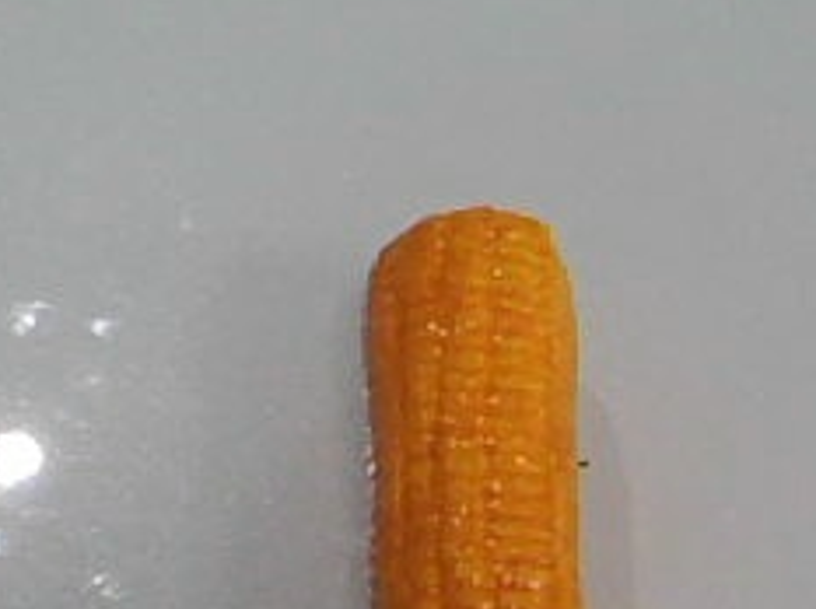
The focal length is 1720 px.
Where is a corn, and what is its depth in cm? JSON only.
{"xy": [474, 337], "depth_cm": 33.8}
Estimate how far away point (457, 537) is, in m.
0.32
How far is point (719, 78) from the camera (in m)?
0.44
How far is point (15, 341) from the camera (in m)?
0.39
